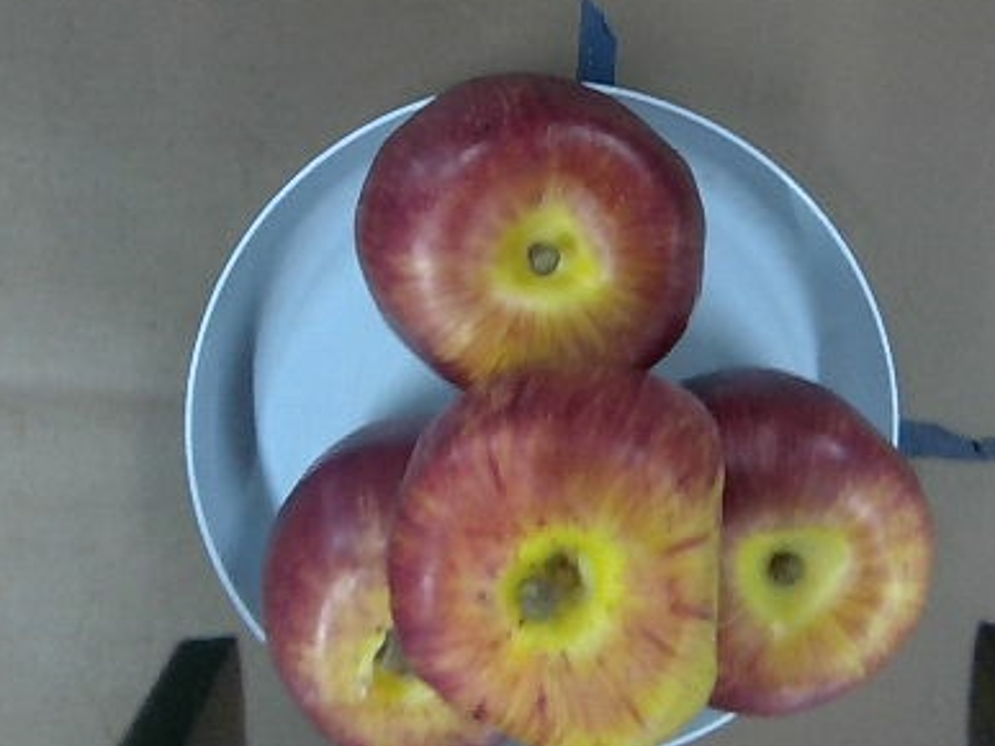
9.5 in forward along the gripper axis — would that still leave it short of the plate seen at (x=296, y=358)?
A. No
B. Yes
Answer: A
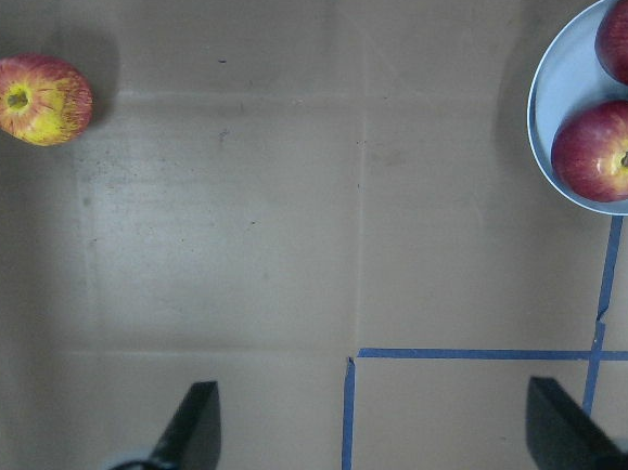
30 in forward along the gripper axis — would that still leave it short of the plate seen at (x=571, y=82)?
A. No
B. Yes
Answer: A
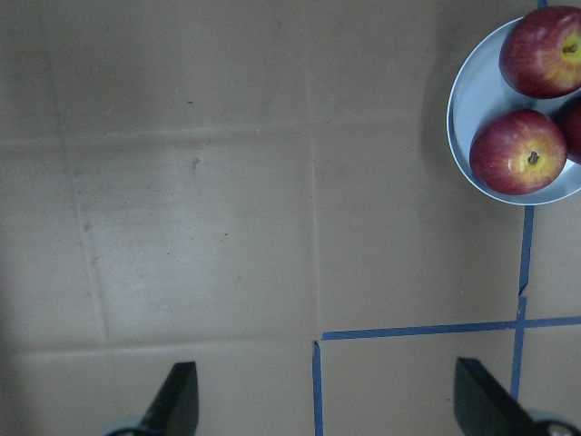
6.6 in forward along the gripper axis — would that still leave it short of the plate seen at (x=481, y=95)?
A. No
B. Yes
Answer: B
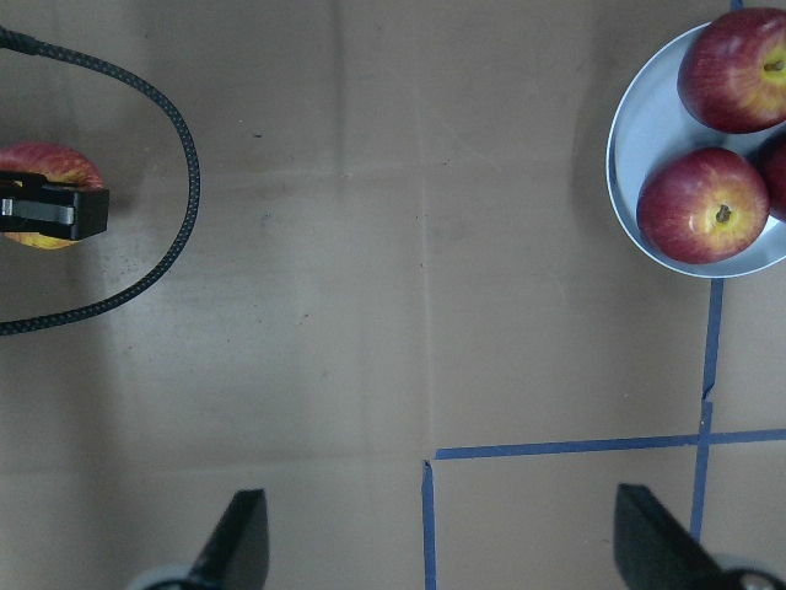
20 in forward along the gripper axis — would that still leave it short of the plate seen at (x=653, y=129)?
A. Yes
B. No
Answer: B
